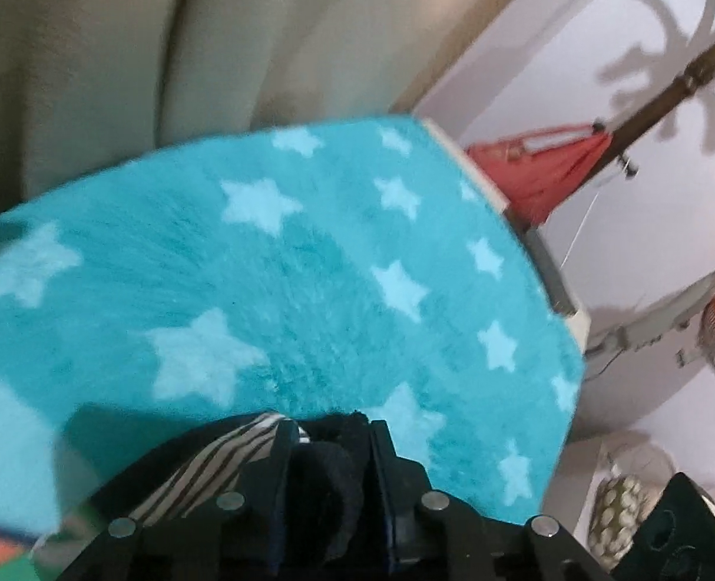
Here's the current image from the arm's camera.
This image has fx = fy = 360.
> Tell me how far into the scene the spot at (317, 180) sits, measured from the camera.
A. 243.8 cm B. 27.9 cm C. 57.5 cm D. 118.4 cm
B.
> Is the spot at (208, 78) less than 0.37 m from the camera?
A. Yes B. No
A.
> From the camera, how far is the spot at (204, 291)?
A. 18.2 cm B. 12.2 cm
A.
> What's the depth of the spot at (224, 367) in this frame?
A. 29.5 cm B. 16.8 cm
B.
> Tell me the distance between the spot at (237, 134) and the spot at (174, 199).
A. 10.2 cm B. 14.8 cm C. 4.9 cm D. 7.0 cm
A.
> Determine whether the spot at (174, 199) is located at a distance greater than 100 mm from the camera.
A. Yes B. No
A.
